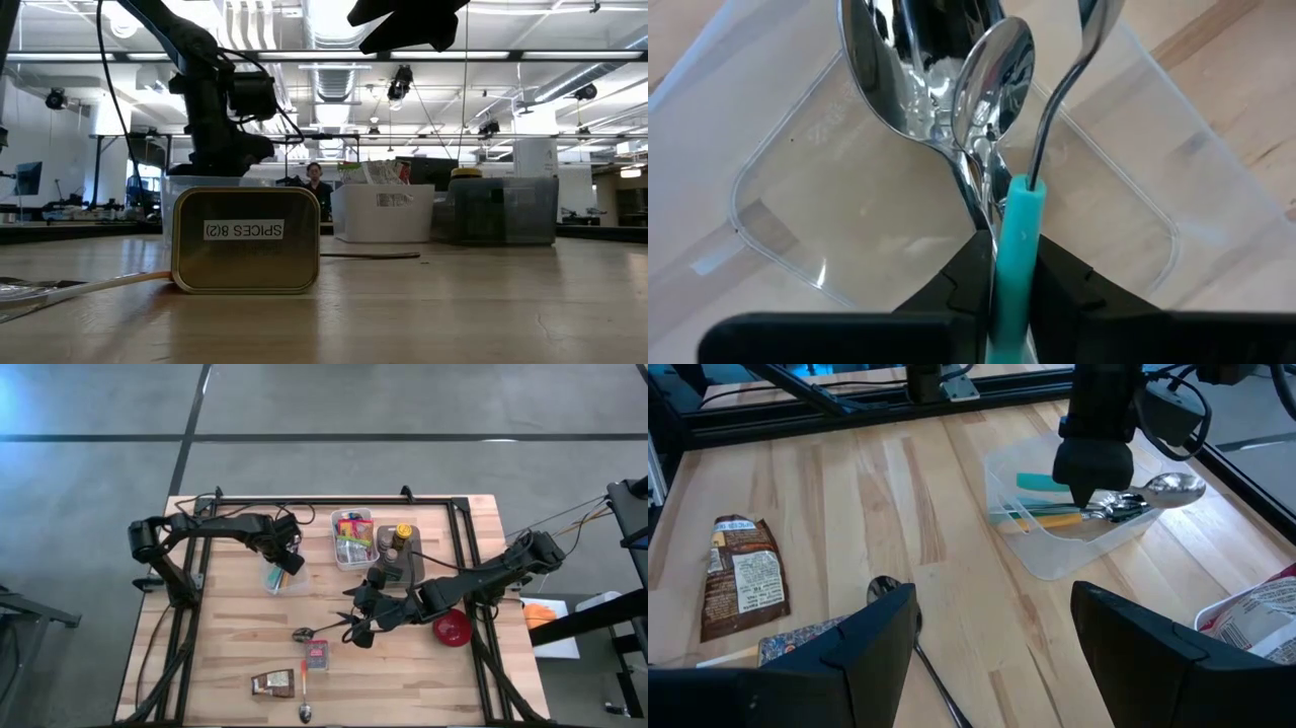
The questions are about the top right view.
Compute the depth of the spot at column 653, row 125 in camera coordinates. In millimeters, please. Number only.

111

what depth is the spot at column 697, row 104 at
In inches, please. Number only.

4.4

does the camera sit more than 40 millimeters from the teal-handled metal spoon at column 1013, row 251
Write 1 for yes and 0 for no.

1

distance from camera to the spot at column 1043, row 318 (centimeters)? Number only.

7.9

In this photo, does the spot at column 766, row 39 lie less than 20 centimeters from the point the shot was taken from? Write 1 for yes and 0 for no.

1

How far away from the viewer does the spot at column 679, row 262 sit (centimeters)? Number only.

12.1

